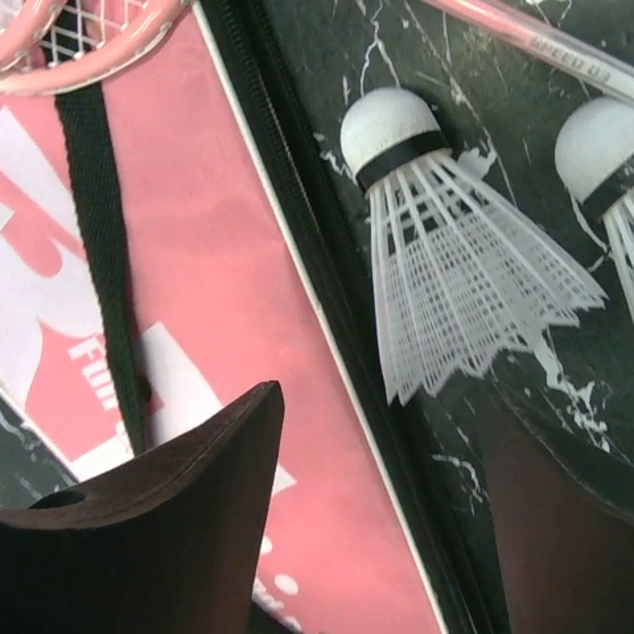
- The white shuttlecock at column 481, row 283 never gets reached by a sideways scan starting at the image centre if the scan goes which way, right or left?
- Left
- If a horizontal line sweeps down the photo from its top edge, which would it touch first, the pink racket shaft at column 519, row 29 or the white shuttlecock at column 481, row 283?
- The pink racket shaft
- Would it be wrong to say the pink racket shaft at column 519, row 29 is in the left half of the picture?
- Yes
